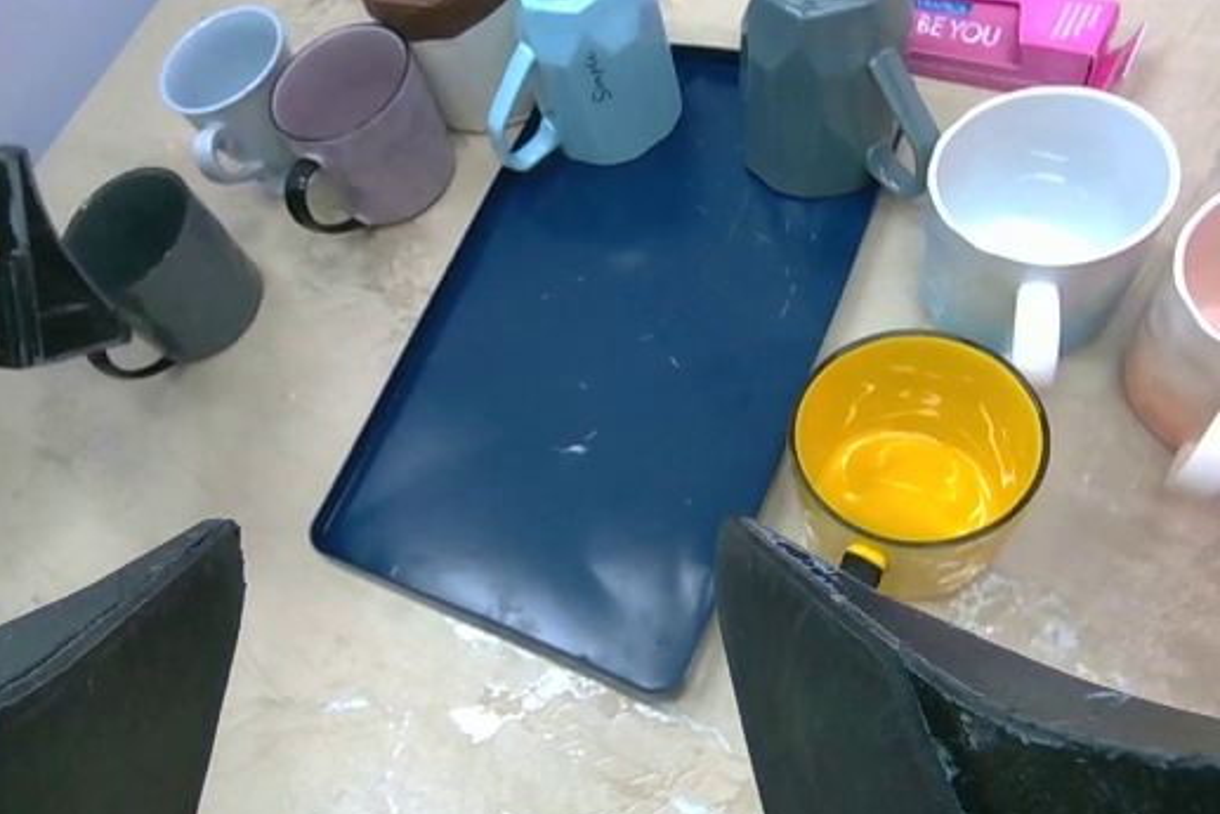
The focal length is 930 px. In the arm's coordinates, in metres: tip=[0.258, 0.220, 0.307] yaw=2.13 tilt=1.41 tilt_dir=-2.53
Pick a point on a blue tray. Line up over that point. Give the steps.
Blue tray: pixel (598, 378)
Going straight down, the gripper lands at: (711, 798)
Offset right in the picture ≈ -0.032 m
Offset up in the picture ≈ 0.209 m
Picture right, in the arm's axes = (cos(yaw), sin(yaw)) = (cos(2.13), sin(2.13)) = (-0.531, 0.848)
Picture up, in the arm's axes = (-sin(yaw), cos(yaw)) = (-0.848, -0.531)
Move = offset right × picture right + offset up × picture up = -0.032 × (-0.531, 0.848) + 0.209 × (-0.848, -0.531) = (-0.160, -0.138) m
New position = tip + move = (0.258, 0.220) + (-0.160, -0.138) = (0.098, 0.082) m
Length of the move = √((-0.160)² + (-0.138)²) = 0.211 m
Lined up to begin with (within 0.02 m)? 0.211 ≥ 0.02, so no
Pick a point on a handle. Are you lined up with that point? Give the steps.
Handle: pixel (907, 182)
Going straight down, the gripper lands at: (711, 798)
Offset right in the picture ≈ 0.135 m
Offset up in the picture ≈ 0.274 m
Picture right, in the arm's axes = (cos(yaw), sin(yaw)) = (cos(2.13), sin(2.13)) = (-0.531, 0.848)
Picture up, in the arm's axes = (-sin(yaw), cos(yaw)) = (-0.848, -0.531)
Move = offset right × picture right + offset up × picture up = 0.135 × (-0.531, 0.848) + 0.274 × (-0.848, -0.531) = (-0.304, -0.031) m
New position = tip + move = (0.258, 0.220) + (-0.304, -0.031) = (-0.046, 0.189) m
Length of the move = √((-0.304)² + (-0.031)²) = 0.306 m
Lined up (within 0.02 m)? 0.306 ≥ 0.02, so no
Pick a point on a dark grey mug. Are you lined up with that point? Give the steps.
Dark grey mug: pixel (829, 88)
Going straight down, the gripper lands at: (711, 798)
Offset right in the picture ≈ 0.103 m
Offset up in the picture ≈ 0.291 m
Picture right, in the arm's axes = (cos(yaw), sin(yaw)) = (cos(2.13), sin(2.13)) = (-0.531, 0.848)
Picture up, in the arm's axes = (-sin(yaw), cos(yaw)) = (-0.848, -0.531)
Move = offset right × picture right + offset up × picture up = 0.103 × (-0.531, 0.848) + 0.291 × (-0.848, -0.531) = (-0.301, -0.067) m
New position = tip + move = (0.258, 0.220) + (-0.301, -0.067) = (-0.043, 0.153) m
Length of the move = √((-0.301)² + (-0.067)²) = 0.308 m
Lined up (within 0.02 m)? 0.308 ≥ 0.02, so no
